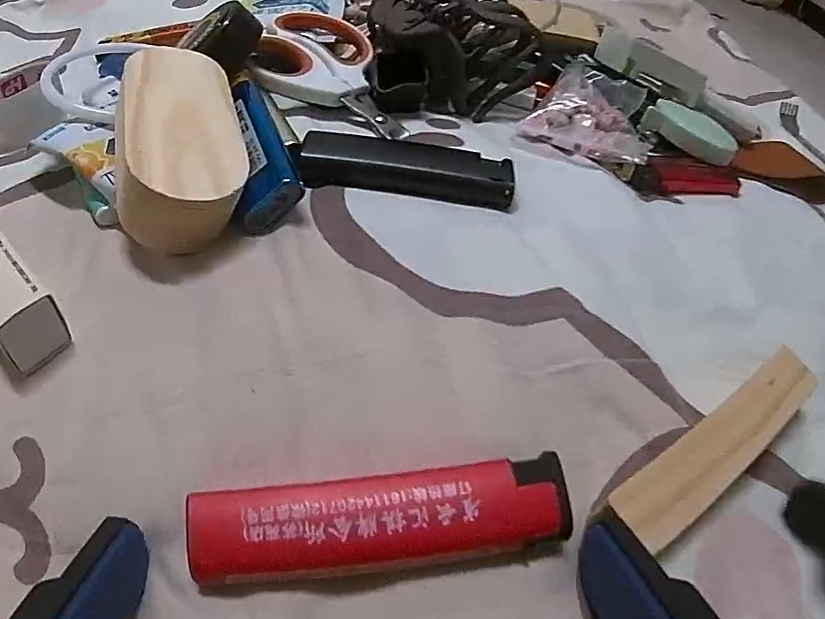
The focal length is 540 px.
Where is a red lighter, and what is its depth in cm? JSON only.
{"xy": [376, 520], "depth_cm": 10.0}
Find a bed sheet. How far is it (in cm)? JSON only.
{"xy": [364, 314], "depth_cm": 14.3}
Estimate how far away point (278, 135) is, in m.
0.171
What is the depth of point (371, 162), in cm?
17.6
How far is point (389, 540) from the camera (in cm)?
9.9
